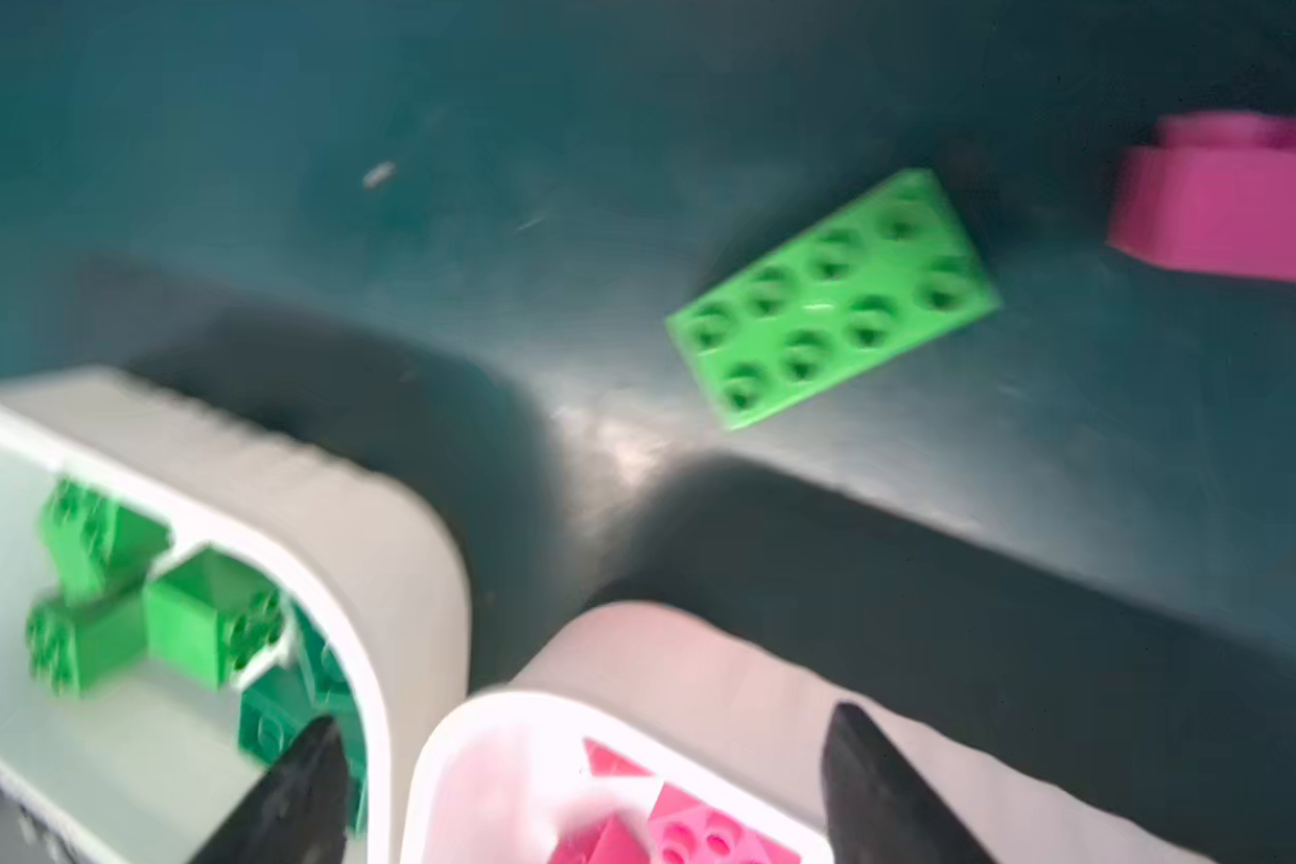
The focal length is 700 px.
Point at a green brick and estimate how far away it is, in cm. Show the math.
Location: (212, 604)
Endpoints: (178, 567), (245, 667)
Span in the image = sqrt((245 - 178)^2 + (667 - 567)^2) = 120 px
True span: about 4.7 cm
Depth = focal length * true span / span in the image = 700 * 4.7 / 120 = 27.4 cm
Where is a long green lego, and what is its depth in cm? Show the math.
Location: (880, 278)
Endpoints: (794, 239), (864, 370)
Span in the image = sqrt((864 - 794)^2 + (370 - 239)^2) = 149 px
True span: about 3.2 cm
Depth = focal length * true span / span in the image = 700 * 3.2 / 149 = 15.0 cm
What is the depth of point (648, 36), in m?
0.18
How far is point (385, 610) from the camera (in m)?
0.20
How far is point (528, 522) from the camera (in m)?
0.23
